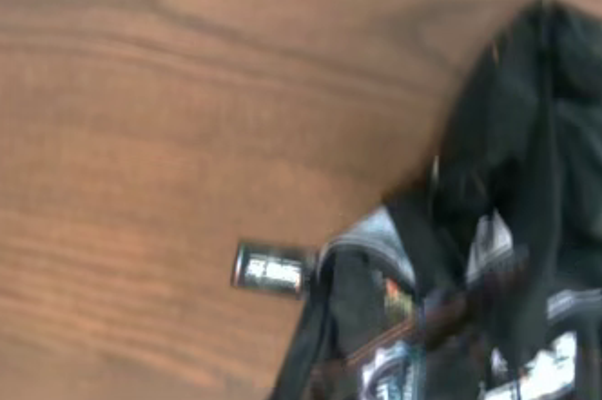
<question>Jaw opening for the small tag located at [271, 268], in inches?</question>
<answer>1.1 inches</answer>
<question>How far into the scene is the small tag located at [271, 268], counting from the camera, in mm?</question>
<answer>365 millimetres</answer>
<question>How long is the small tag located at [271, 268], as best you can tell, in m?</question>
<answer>0.048 metres</answer>
